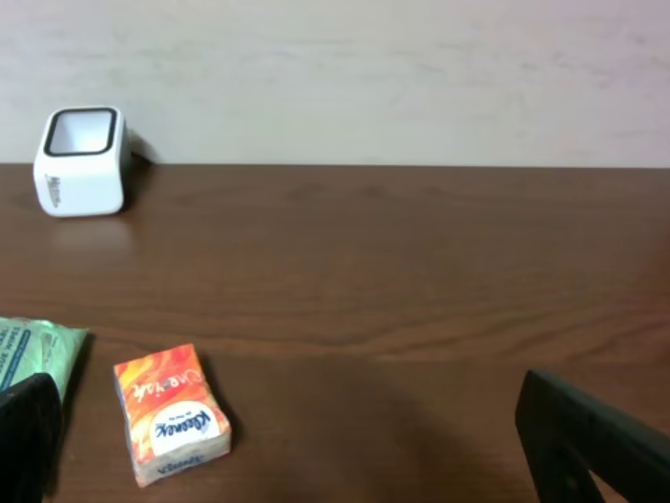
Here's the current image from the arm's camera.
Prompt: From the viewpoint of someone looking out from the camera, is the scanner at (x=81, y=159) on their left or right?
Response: left

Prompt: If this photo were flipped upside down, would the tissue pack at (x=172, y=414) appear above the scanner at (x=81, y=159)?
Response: yes

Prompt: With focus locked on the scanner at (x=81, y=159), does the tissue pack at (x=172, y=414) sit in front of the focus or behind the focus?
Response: in front of the focus

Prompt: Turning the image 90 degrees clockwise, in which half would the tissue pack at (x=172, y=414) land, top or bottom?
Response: top

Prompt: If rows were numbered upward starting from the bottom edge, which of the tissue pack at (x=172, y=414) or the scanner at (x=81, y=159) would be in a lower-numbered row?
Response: the tissue pack

